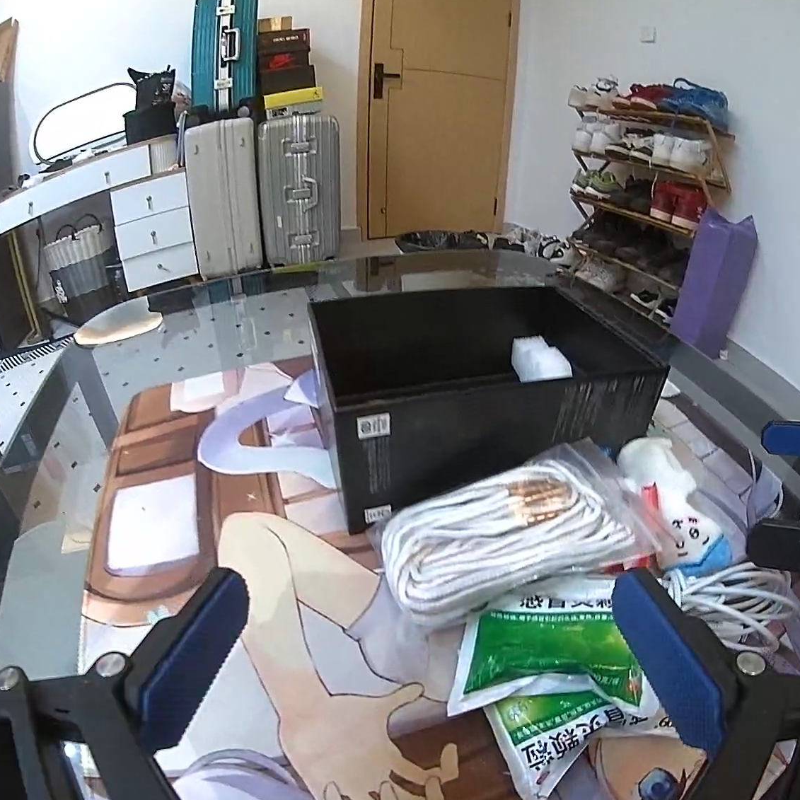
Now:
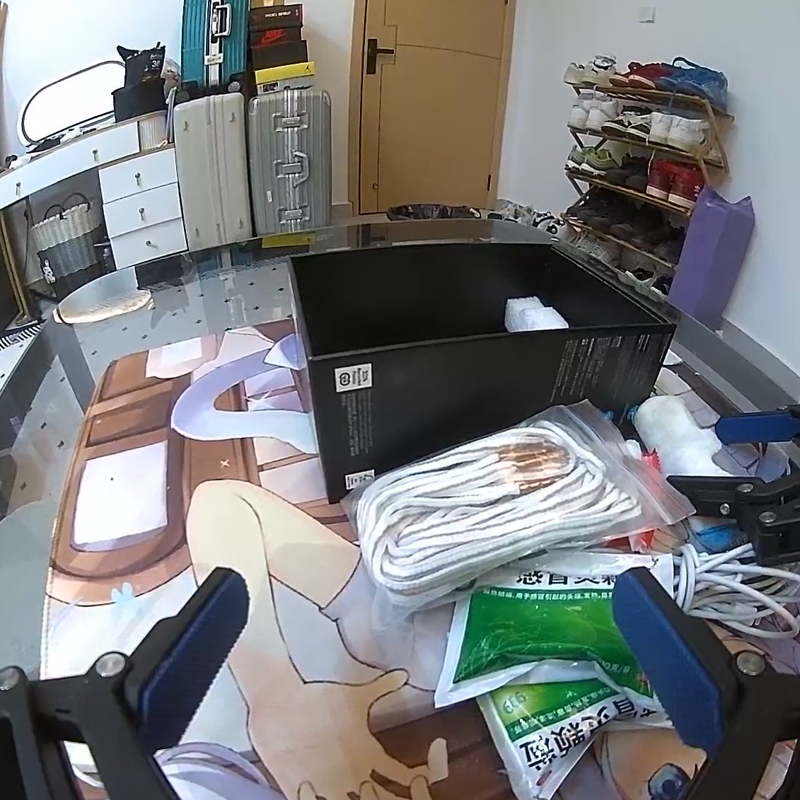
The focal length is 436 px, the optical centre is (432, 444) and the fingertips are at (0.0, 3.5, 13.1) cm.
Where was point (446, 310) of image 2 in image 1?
[455, 349]
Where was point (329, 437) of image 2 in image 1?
[350, 475]
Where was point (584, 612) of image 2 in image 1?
[580, 632]
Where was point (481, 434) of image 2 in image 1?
[493, 472]
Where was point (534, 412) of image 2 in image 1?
[540, 451]
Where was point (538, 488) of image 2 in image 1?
[544, 520]
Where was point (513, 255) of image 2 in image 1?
[518, 298]
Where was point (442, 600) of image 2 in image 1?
[456, 620]
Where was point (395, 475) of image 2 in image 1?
[415, 510]
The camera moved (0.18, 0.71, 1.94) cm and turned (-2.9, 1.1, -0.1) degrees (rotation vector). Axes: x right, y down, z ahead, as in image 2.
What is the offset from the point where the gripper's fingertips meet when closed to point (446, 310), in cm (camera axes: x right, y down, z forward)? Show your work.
Match in image 1: (455, 349)
Lens distortion: too large to triangulate
Depth by eye ≈ 27.2 cm
Right of the camera ≈ 0.9 cm
Down from the camera ≈ -8.7 cm
Offset = (right, down, depth) − fingertips = (0.9, -8.7, 27.2) − (0.0, 3.5, 13.1) = (0.9, -12.2, 14.1) cm
Is that point where the fingertips would close? no
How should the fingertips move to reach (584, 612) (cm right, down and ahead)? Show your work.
Match in image 1: (580, 632)
Lens distortion: too large to triangulate
Depth by eye ≈ 12.8 cm
Right of the camera ≈ 5.0 cm
Down from the camera ≈ 5.5 cm
Offset = (right, down, depth) − fingertips = (5.0, 5.5, 12.8) − (0.0, 3.5, 13.1) = (5.0, 2.0, -0.3) cm
Is that point where the fingertips would close? no
